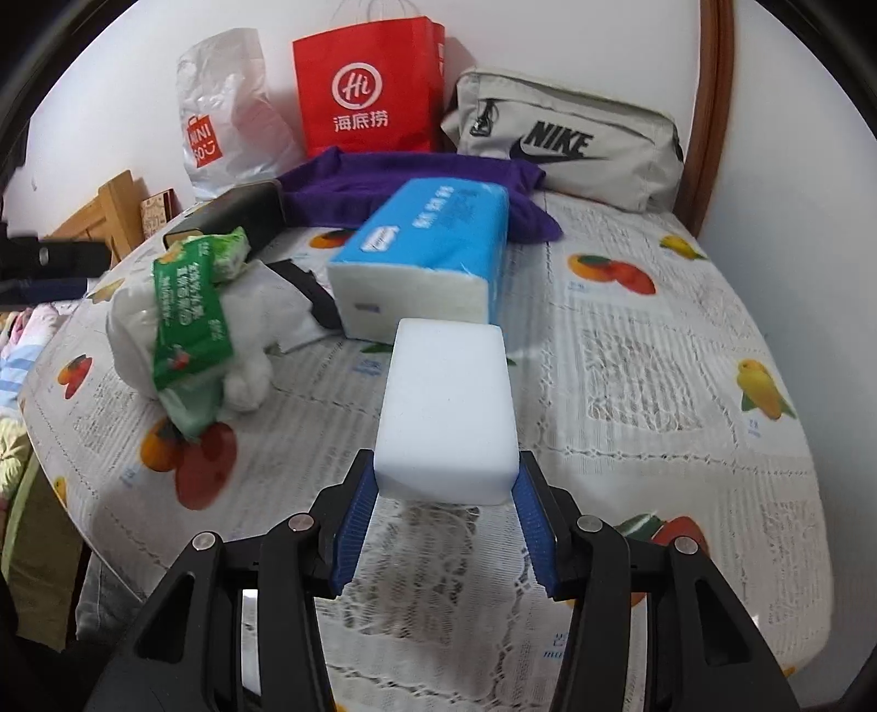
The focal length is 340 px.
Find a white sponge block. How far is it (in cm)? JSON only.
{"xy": [445, 443], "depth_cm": 10.7}
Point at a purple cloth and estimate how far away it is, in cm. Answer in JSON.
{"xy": [339, 176], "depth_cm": 44.7}
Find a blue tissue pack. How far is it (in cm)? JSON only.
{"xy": [427, 256], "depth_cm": 16.3}
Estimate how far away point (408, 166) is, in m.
0.433
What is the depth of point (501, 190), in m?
0.238
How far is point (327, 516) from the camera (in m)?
0.077
